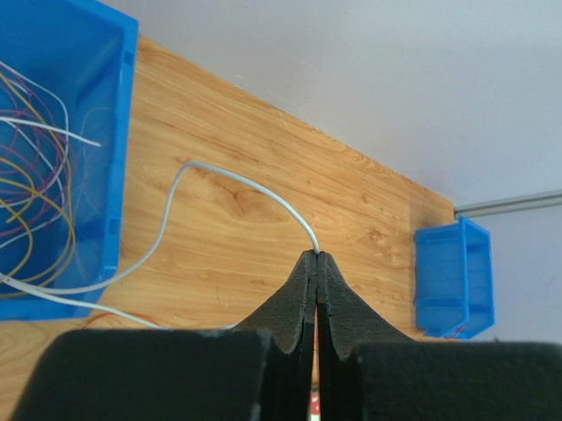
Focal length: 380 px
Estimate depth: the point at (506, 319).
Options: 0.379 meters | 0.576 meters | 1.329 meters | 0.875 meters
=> 0.875 meters
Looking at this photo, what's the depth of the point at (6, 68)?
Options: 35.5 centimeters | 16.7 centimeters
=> 35.5 centimeters
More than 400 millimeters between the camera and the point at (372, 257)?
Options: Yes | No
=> Yes
